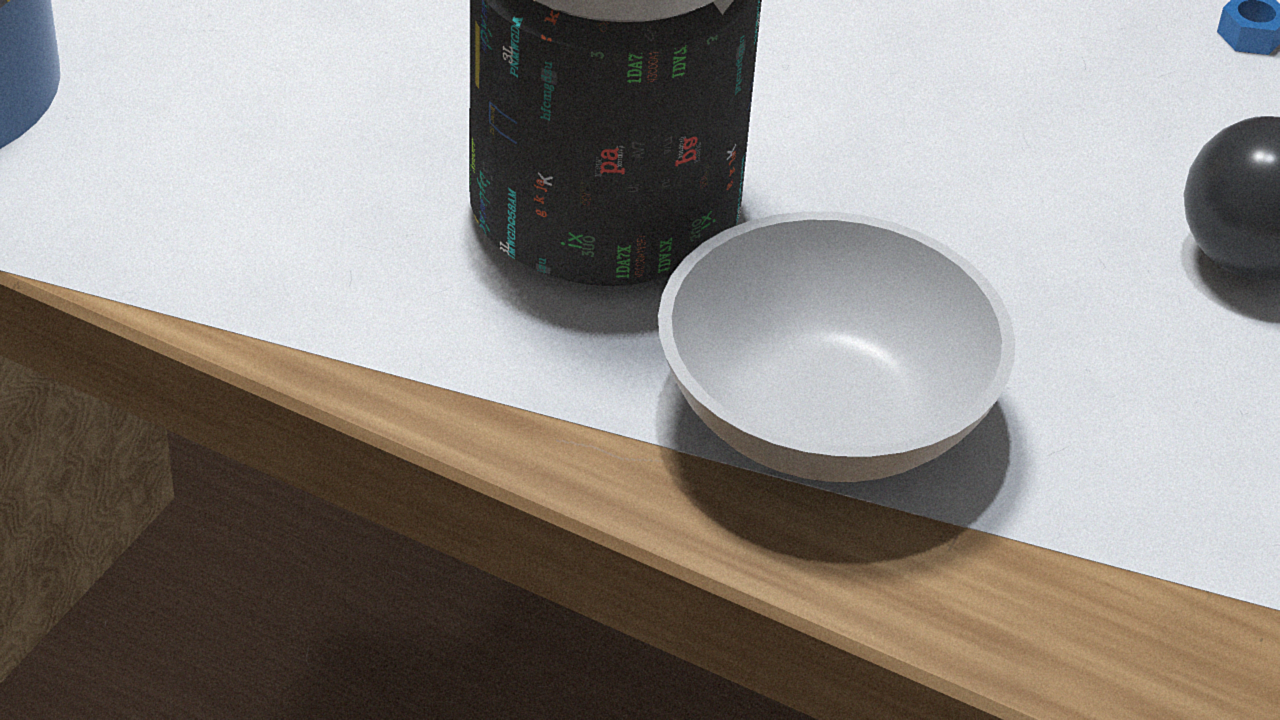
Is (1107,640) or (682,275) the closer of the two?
(1107,640)

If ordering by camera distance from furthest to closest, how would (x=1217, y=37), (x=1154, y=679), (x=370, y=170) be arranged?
(x=1217, y=37) > (x=370, y=170) > (x=1154, y=679)

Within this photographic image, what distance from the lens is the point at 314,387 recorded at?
58.5cm

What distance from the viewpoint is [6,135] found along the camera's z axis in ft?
2.10

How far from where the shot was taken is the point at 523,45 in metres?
0.56

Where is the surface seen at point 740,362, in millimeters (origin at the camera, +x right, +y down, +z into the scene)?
(23, 1, 589)

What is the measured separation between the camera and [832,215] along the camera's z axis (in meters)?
0.59

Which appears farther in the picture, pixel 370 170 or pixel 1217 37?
pixel 1217 37

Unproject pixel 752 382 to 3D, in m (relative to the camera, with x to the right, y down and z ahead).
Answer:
(0.026, 0.005, 0.587)

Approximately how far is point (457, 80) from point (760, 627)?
0.19 metres

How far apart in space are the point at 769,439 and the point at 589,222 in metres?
0.08

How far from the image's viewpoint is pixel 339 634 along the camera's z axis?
5.292ft

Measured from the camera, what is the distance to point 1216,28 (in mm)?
702

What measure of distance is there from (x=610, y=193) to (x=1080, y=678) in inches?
6.05

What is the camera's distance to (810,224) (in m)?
0.59

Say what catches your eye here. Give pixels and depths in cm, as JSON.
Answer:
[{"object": "bowl", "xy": [835, 343], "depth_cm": 59.7}]

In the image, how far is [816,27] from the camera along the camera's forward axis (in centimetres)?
69.4

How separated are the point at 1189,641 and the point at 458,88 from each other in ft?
0.80
